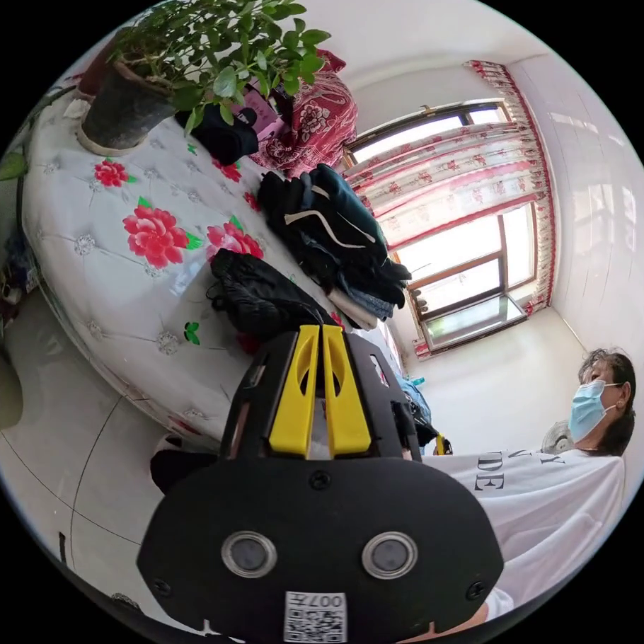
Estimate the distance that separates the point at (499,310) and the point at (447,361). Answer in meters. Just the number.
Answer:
1.191
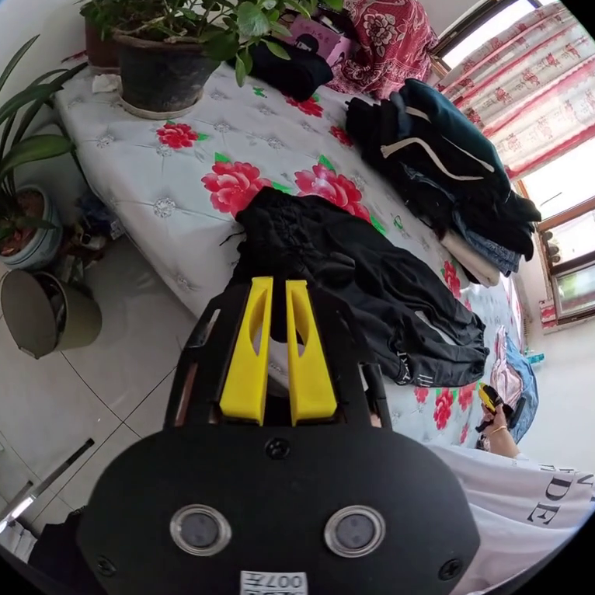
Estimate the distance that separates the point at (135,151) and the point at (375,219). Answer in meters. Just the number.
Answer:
0.500
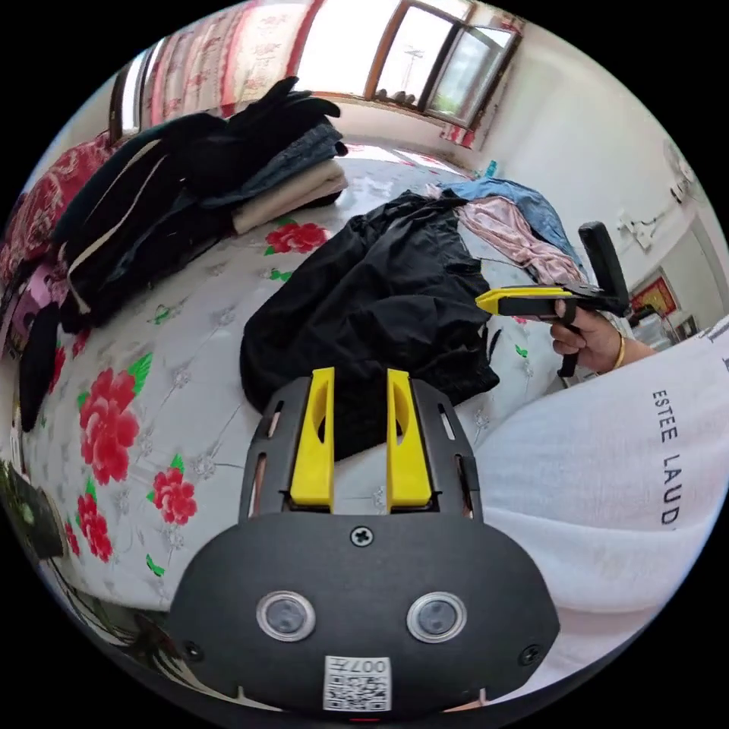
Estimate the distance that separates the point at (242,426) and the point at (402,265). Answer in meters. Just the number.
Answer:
0.389
